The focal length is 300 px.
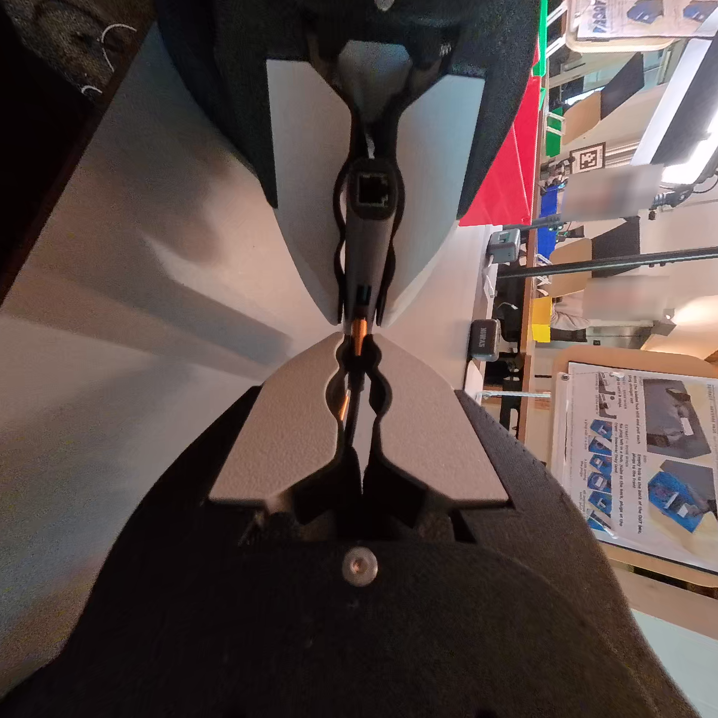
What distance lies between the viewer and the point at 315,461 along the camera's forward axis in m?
0.072

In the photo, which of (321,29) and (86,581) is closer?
(321,29)

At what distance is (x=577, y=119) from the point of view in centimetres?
220.0

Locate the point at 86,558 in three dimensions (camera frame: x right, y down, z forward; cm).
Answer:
(-10.2, 7.5, 11.3)

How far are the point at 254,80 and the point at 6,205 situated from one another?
8.8 cm

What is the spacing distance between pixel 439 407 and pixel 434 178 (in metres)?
0.080

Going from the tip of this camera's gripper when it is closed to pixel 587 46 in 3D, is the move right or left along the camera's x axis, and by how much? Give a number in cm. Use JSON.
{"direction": "right", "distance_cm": 56.5}

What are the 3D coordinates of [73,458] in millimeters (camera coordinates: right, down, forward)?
(-103, 36, 108)

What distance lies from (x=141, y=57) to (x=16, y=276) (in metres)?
0.100

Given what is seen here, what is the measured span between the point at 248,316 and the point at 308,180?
0.085 m

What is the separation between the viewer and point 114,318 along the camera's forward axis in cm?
11.7

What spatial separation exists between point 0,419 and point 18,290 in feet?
0.133

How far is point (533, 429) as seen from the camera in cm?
278.6

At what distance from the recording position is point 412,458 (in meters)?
0.073

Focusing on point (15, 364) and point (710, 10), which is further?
point (710, 10)

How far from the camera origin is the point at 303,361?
0.352 feet

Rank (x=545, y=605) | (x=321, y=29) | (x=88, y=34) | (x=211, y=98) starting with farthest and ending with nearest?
(x=88, y=34) → (x=211, y=98) → (x=321, y=29) → (x=545, y=605)

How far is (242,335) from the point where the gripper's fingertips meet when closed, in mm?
66

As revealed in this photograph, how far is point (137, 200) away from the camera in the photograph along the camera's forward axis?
0.121 meters

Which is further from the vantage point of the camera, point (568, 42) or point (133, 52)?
point (568, 42)

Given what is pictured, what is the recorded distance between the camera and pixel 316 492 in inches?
2.72

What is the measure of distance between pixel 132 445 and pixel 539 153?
2.707 metres

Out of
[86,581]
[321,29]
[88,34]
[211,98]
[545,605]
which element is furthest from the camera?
[88,34]

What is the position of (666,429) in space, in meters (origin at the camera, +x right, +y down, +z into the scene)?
(0.488, 0.112, 0.478)

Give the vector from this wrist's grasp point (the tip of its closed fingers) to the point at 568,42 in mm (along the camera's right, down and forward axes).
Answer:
(530, -791, 615)

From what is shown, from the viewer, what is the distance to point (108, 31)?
2.267ft

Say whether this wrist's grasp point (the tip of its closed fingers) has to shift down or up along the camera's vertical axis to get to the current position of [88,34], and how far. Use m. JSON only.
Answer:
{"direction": "up", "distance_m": 0.705}
